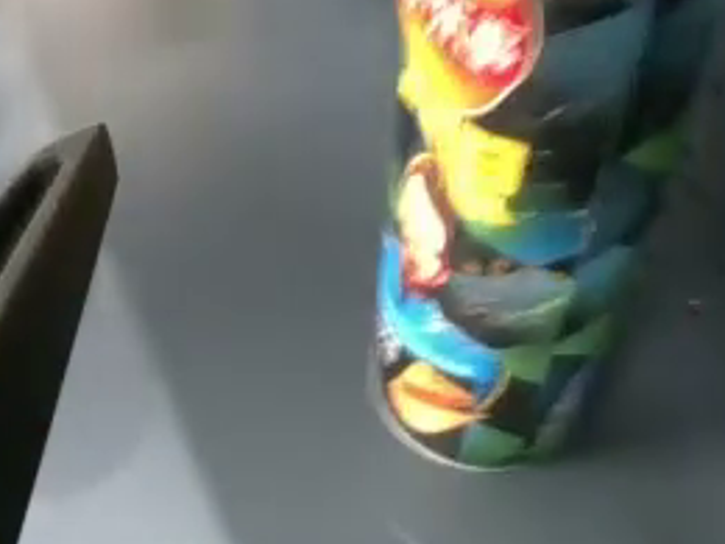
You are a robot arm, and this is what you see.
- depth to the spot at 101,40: 16.3 in.
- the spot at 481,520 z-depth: 11.0 in.
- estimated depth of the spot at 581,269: 8.1 in.
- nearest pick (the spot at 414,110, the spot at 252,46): The spot at 414,110.
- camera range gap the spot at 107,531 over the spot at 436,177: 3.1 in.
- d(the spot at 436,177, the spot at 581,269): 1.6 in.
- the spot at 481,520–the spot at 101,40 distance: 10.7 in.
